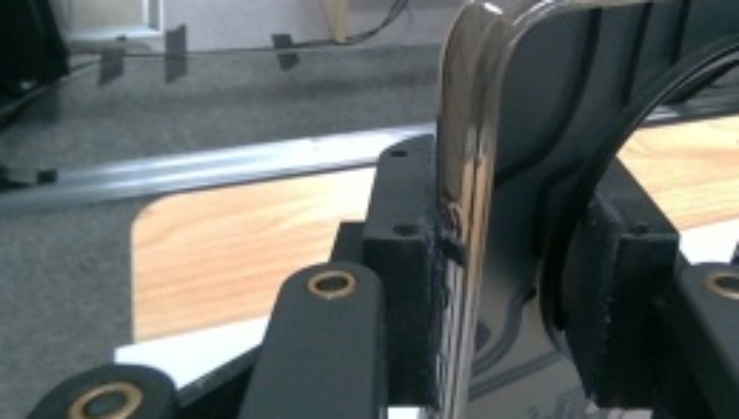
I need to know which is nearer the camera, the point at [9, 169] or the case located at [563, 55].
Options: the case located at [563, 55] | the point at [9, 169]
the case located at [563, 55]
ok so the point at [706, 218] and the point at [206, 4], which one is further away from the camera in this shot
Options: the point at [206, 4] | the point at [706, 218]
the point at [206, 4]
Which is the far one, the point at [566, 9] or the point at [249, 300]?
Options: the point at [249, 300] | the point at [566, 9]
the point at [249, 300]
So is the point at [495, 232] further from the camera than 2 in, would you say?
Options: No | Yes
Yes
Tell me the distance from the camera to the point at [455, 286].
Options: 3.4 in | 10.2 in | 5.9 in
3.4 in
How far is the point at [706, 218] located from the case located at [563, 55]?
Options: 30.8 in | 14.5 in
14.5 in
